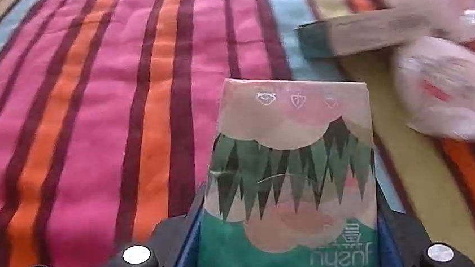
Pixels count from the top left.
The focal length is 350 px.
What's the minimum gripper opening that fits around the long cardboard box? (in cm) approximately 2.4 cm
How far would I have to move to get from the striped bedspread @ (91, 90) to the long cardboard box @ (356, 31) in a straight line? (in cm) approximately 17.1 cm
